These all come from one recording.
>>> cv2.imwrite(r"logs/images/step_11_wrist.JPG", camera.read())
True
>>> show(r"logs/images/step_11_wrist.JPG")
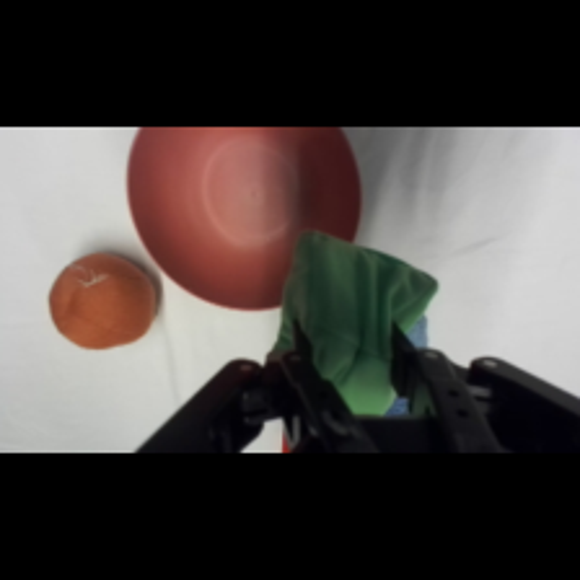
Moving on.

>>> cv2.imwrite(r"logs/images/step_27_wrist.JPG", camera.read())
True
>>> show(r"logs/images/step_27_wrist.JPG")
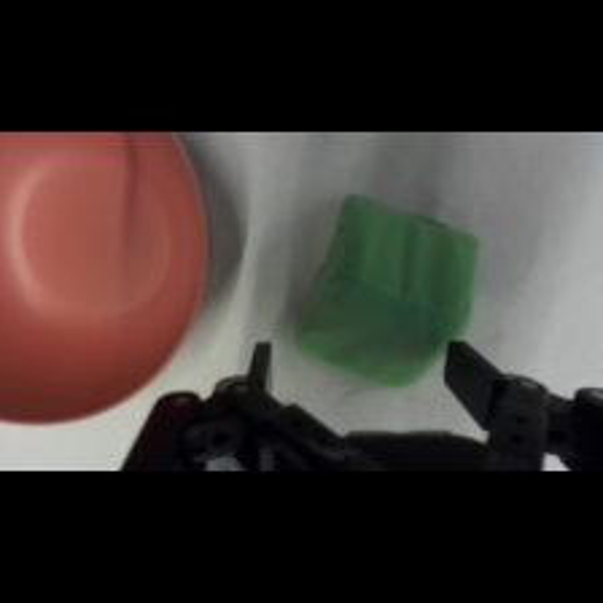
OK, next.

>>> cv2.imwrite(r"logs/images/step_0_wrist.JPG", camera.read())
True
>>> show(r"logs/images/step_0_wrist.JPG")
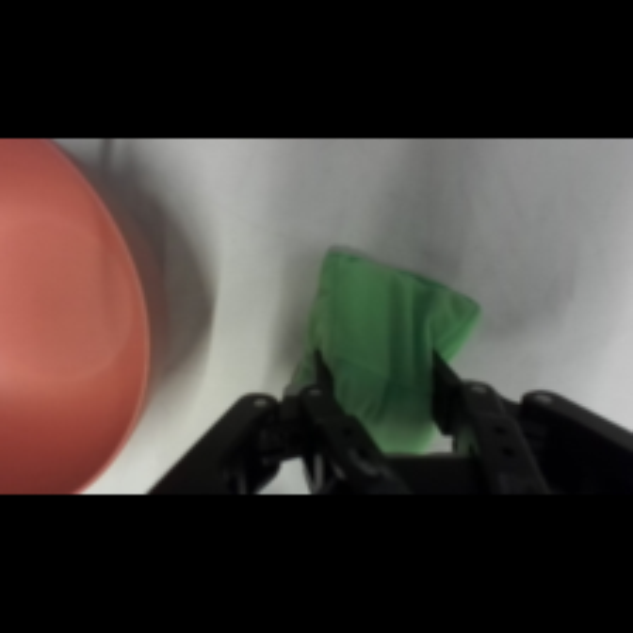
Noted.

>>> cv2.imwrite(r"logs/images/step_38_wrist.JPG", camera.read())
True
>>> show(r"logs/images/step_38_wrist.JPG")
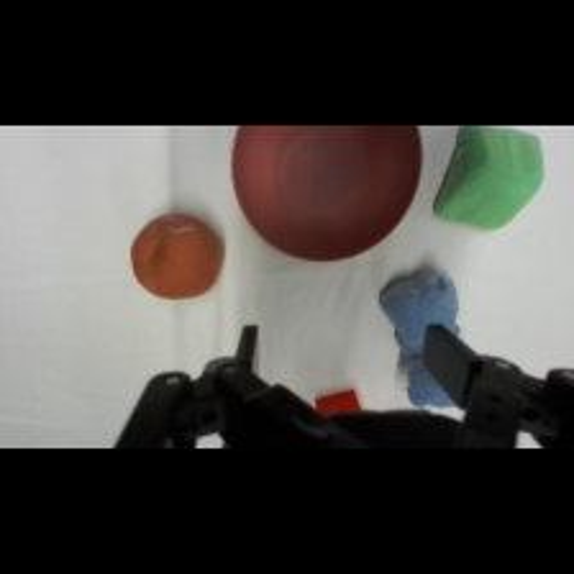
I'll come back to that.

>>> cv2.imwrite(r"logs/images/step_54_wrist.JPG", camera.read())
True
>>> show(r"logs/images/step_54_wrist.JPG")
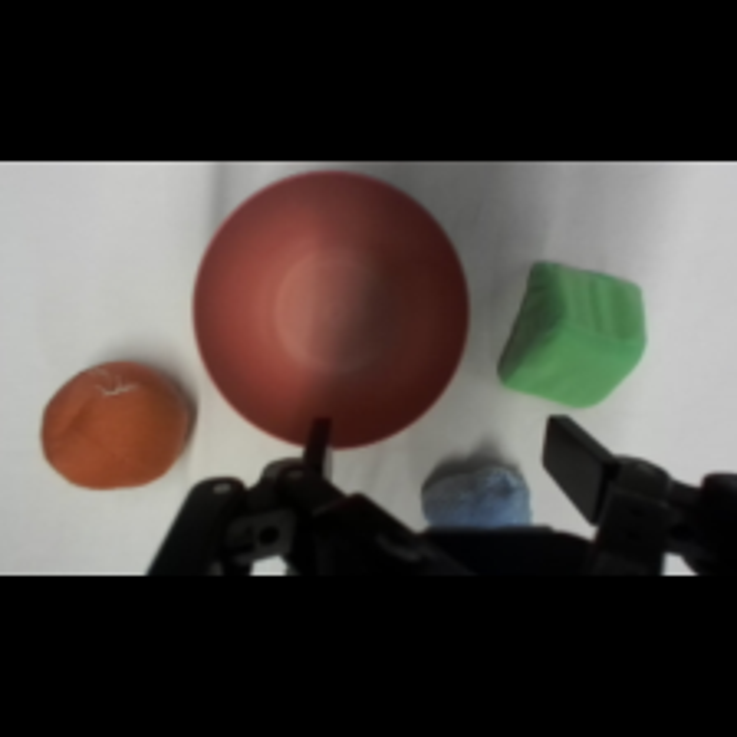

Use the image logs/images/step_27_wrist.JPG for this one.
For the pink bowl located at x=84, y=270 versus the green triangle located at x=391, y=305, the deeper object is the pink bowl.
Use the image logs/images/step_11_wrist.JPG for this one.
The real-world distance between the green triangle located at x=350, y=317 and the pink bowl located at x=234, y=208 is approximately 0.19 m.
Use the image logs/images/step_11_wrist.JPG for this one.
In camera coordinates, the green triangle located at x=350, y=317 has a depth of 0.14 m.
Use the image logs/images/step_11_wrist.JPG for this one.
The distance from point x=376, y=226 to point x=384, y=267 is 0.15 m.
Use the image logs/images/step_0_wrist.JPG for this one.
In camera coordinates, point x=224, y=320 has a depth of 0.18 m.
